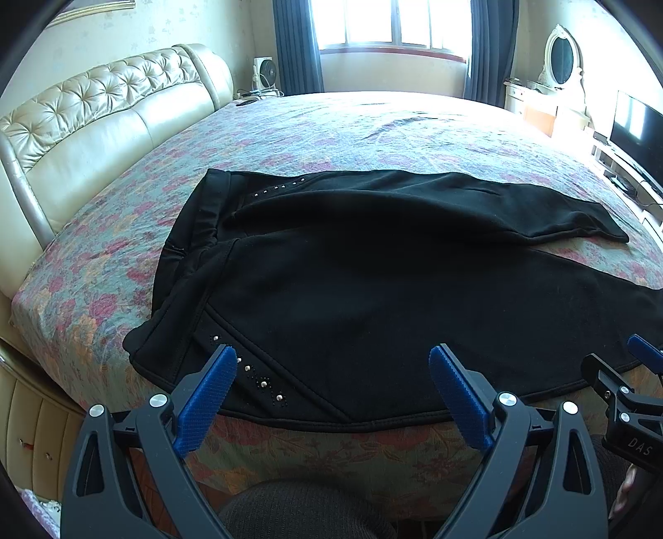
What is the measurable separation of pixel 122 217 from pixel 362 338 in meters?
0.576

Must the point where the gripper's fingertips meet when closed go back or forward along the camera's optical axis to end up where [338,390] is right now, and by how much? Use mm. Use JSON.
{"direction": "forward", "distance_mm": 54}

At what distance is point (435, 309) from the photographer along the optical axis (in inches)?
8.96

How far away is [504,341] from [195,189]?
0.461 meters

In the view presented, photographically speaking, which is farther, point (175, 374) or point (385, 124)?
point (385, 124)

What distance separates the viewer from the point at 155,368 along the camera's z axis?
180mm

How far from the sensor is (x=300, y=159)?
1.548 feet

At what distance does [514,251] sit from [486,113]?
1.129 metres

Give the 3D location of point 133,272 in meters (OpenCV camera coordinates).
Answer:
(-0.284, -0.008, 0.279)

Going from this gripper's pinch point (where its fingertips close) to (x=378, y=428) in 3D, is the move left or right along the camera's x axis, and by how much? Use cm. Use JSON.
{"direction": "right", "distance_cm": 3.4}

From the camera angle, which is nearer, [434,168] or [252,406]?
[252,406]

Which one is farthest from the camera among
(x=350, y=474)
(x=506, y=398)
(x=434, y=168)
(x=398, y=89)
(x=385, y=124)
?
(x=398, y=89)

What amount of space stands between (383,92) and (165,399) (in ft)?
5.372

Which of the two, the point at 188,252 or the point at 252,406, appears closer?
the point at 252,406

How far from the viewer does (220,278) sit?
0.259m

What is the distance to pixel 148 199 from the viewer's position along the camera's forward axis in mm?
454

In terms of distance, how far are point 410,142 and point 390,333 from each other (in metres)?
0.500

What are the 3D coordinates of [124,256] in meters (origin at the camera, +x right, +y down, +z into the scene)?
(-0.339, -0.036, 0.309)

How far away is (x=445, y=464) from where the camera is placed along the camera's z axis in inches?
5.24

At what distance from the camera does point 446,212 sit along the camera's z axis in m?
0.276

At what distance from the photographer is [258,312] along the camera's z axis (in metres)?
0.236

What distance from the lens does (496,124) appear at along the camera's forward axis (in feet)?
2.492

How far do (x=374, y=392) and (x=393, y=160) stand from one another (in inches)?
16.46

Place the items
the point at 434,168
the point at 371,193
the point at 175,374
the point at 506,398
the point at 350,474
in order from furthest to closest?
the point at 434,168 > the point at 371,193 > the point at 175,374 > the point at 350,474 > the point at 506,398

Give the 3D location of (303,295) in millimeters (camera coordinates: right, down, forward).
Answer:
(-29, 17, 248)

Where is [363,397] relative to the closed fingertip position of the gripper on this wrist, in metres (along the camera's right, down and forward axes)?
(0.024, 0.056, 0.049)

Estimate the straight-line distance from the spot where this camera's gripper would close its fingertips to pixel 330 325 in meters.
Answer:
0.093
